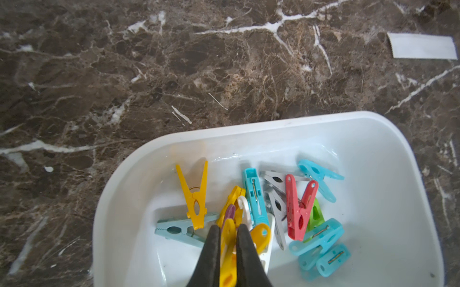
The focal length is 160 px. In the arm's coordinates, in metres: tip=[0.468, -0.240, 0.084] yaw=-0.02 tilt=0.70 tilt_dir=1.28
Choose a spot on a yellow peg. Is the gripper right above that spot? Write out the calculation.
Yellow peg: at (227, 260)
Going straight down, the gripper lands at: (225, 230)
Error right in the picture ≈ -0.001 m
Error up in the picture ≈ -0.013 m
Picture right, in the arm's axes = (cos(yaw), sin(yaw)) = (cos(-0.02), sin(-0.02)) = (1.000, -0.020)
Picture up, in the arm's axes = (-sin(yaw), cos(yaw)) = (0.020, 1.000)
Move = error right × picture right + error up × picture up = -0.001 × (1.000, -0.020) + (-0.013) × (0.020, 1.000) = (-0.001, -0.013) m
New position = tip + move = (0.468, -0.240) + (-0.001, -0.013) = (0.467, -0.253) m
Length of the move = √((-0.001)² + (-0.013)²) = 0.013 m
Lined up (within 0.02 m)? 0.013 < 0.02, so yes
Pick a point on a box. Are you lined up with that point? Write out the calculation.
Box: at (248, 127)
Going straight down, the gripper lands at: (225, 230)
Error right in the picture ≈ 0.014 m
Error up in the picture ≈ 0.061 m
Picture right, in the arm's axes = (cos(yaw), sin(yaw)) = (cos(-0.02), sin(-0.02)) = (1.000, -0.020)
Picture up, in the arm's axes = (-sin(yaw), cos(yaw)) = (0.020, 1.000)
Move = error right × picture right + error up × picture up = 0.014 × (1.000, -0.020) + 0.061 × (0.020, 1.000) = (0.015, 0.061) m
New position = tip + move = (0.468, -0.240) + (0.015, 0.061) = (0.483, -0.179) m
Length of the move = √(0.015² + 0.061²) = 0.063 m
Lined up (within 0.02 m)? 0.063 ≥ 0.02, so no
